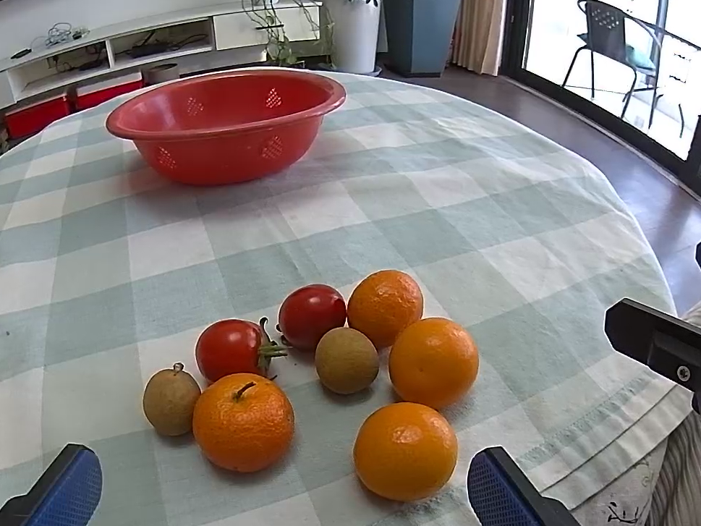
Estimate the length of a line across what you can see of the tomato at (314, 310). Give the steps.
True span ≈ 3.3 cm
Edge pixels: (283, 336), (338, 292)
Span in the image = √((338 - 283)² + (336 - 292)²) = 70 px
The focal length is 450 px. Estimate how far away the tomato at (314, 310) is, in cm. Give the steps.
Distance from the camera = focal length × true span / span in the image = 450 × 3.3 / 70 = 21.2 cm
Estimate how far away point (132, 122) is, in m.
0.339
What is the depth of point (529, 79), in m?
2.115
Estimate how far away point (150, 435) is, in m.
0.184
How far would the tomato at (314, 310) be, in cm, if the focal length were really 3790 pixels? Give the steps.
Distance from the camera = focal length × true span / span in the image = 3790 × 3.3 / 70 = 178.7 cm
